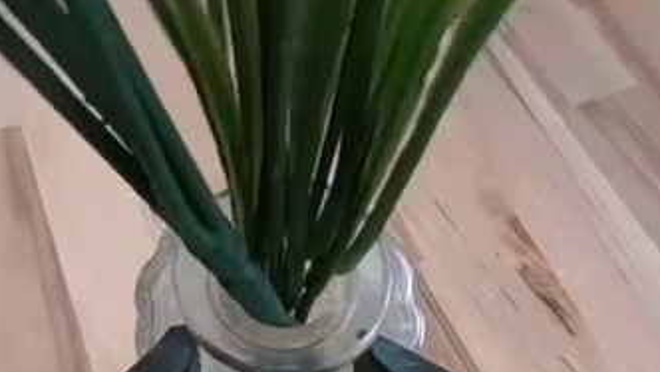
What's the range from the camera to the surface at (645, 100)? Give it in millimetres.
313 mm.
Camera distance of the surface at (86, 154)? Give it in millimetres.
260 mm.
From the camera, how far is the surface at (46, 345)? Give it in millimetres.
217 mm.
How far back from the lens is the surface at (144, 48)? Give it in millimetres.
292 mm.
